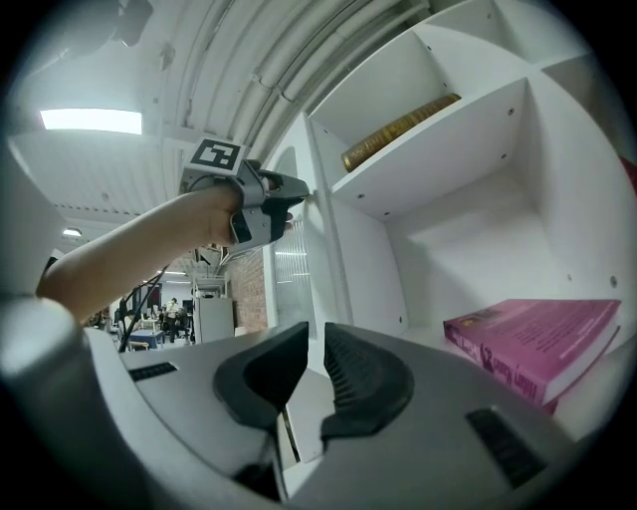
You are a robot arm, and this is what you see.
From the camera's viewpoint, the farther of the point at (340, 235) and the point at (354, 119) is the point at (354, 119).
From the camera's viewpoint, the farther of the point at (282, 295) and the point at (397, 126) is the point at (282, 295).
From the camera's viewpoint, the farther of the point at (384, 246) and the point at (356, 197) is the point at (384, 246).
